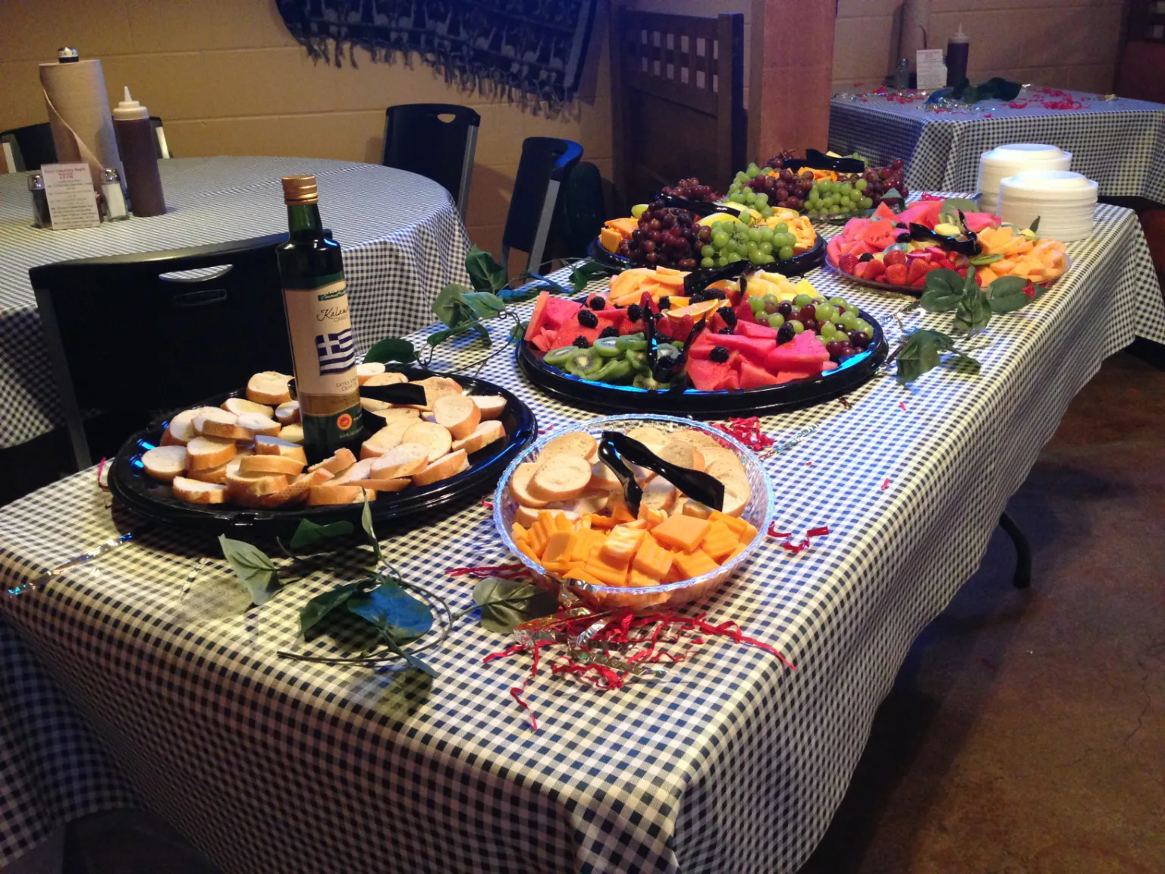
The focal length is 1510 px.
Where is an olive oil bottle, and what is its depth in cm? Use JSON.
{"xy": [318, 325], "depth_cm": 142.0}
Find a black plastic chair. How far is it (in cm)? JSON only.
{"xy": [158, 332], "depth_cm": 196.5}
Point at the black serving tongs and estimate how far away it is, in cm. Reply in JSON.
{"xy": [656, 464], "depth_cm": 138.7}
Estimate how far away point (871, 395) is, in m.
1.747
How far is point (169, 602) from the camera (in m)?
1.359
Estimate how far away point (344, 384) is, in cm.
146.9
